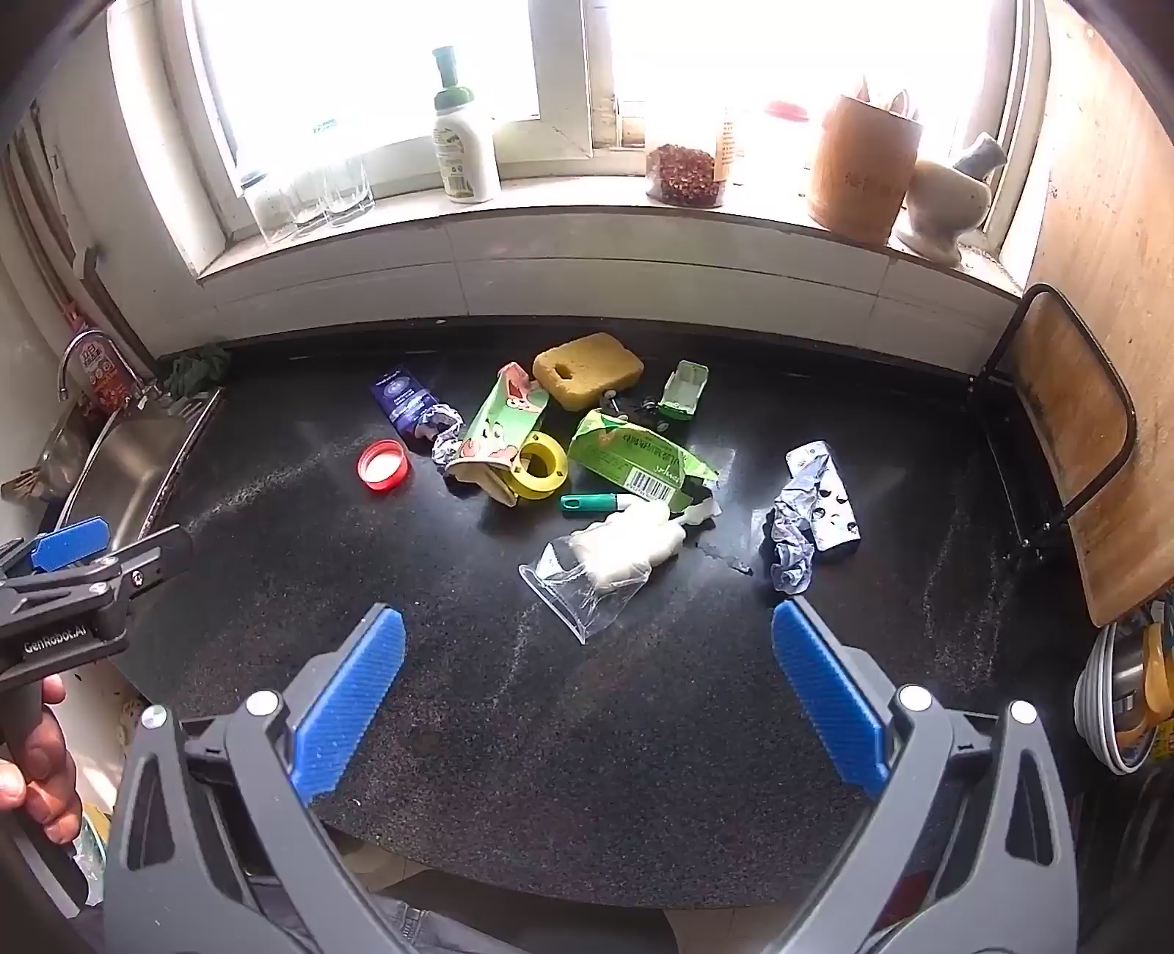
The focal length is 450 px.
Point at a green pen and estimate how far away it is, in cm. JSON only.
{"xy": [572, 501], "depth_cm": 38.2}
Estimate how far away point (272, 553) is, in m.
0.38
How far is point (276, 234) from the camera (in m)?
0.42
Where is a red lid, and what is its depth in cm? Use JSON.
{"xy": [385, 465], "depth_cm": 42.3}
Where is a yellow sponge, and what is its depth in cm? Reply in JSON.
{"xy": [580, 369], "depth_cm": 41.3}
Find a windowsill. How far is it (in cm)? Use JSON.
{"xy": [752, 207], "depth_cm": 35.5}
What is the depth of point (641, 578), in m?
0.31
